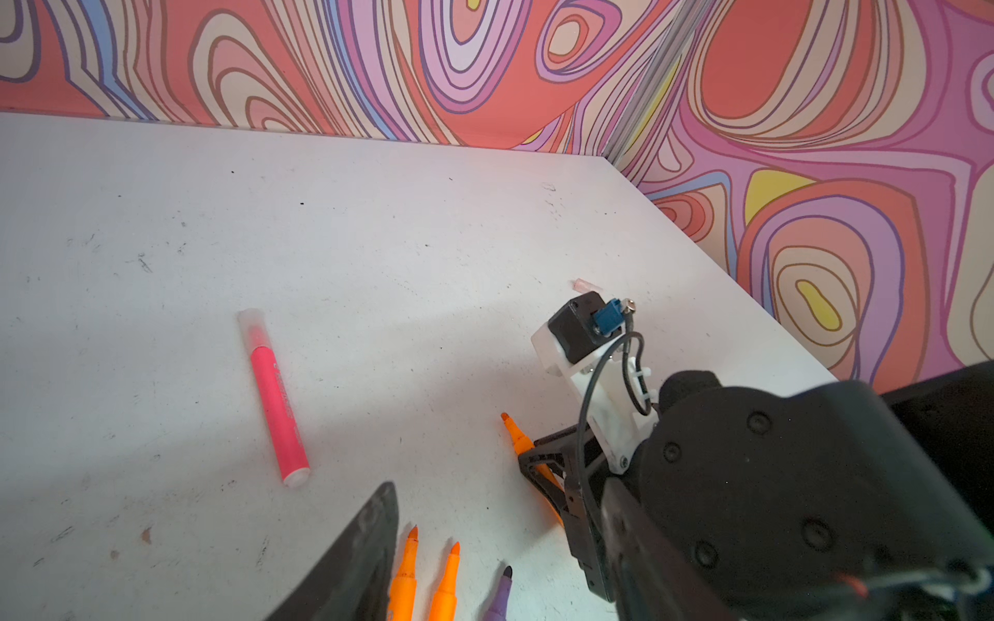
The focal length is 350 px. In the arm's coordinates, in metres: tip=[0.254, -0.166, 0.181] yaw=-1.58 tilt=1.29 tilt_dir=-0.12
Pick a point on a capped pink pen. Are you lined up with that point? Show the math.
Capped pink pen: at (274, 398)
Where the gripper would land if it went straight down: (401, 598)
Offset right in the picture ≈ -0.108 m
Offset up in the picture ≈ 0.098 m
Picture right, in the arm's axes = (cos(yaw), sin(yaw)) = (cos(-1.58), sin(-1.58)) = (-0.009, -1.000)
Picture up, in the arm's axes = (-sin(yaw), cos(yaw)) = (1.000, -0.009)
Move = offset right × picture right + offset up × picture up = -0.108 × (-0.009, -1.000) + 0.098 × (1.000, -0.009) = (0.099, 0.107) m
Goal = tip + move = (0.254, -0.166) + (0.099, 0.107) = (0.353, -0.059) m
Length of the move = √(0.099² + 0.107²) = 0.146 m
Lined up (within 0.02 m)? 0.146 ≥ 0.02, so no
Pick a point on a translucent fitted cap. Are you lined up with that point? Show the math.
Translucent fitted cap: at (252, 322)
Where the gripper would land if it went straight down: (401, 598)
Offset right in the picture ≈ -0.149 m
Offset up in the picture ≈ 0.157 m
Picture right, in the arm's axes = (cos(yaw), sin(yaw)) = (cos(-1.58), sin(-1.58)) = (-0.009, -1.000)
Picture up, in the arm's axes = (-sin(yaw), cos(yaw)) = (1.000, -0.009)
Move = offset right × picture right + offset up × picture up = -0.149 × (-0.009, -1.000) + 0.157 × (1.000, -0.009) = (0.158, 0.148) m
Goal = tip + move = (0.254, -0.166) + (0.158, 0.148) = (0.412, -0.018) m
Length of the move = √(0.158² + 0.148²) = 0.216 m
Lined up (within 0.02 m)? 0.216 ≥ 0.02, so no
